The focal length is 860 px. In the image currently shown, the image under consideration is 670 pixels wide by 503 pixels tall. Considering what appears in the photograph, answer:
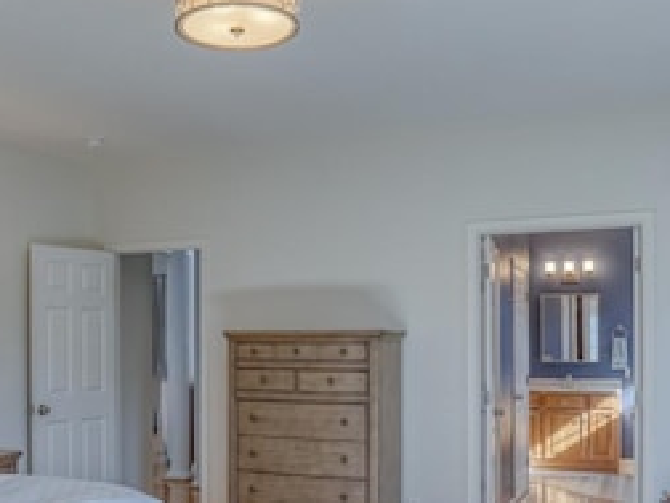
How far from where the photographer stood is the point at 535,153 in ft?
16.3

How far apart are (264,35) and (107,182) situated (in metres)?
3.49

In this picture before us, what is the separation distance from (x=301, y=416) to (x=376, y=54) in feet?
6.67

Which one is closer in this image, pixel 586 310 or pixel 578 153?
pixel 578 153

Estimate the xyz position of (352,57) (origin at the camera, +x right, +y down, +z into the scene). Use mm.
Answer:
(55, -811, 3812)

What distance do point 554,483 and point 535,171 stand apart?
4115mm

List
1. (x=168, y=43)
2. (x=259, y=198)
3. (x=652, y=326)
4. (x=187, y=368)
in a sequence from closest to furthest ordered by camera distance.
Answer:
(x=168, y=43) → (x=652, y=326) → (x=259, y=198) → (x=187, y=368)

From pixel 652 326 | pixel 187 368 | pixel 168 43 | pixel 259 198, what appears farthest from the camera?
pixel 187 368

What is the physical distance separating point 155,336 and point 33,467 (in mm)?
3158

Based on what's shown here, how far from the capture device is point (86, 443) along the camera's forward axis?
17.6 ft

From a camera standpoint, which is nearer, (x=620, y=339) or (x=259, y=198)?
(x=259, y=198)

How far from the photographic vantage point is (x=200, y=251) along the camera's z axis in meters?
5.64

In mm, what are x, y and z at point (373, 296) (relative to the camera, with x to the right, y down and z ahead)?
(213, 282, 5225)

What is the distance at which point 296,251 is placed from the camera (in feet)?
17.8

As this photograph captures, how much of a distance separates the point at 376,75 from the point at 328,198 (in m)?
1.38

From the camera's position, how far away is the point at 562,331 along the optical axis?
29.3 ft

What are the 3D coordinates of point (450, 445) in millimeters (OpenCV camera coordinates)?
(650, 1125, 4987)

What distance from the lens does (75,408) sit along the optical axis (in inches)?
207

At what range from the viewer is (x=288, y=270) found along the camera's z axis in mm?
5419

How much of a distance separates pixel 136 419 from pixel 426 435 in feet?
7.92

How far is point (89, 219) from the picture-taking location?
19.2 ft

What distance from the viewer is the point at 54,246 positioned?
5.31 metres

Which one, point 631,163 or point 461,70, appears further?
point 631,163
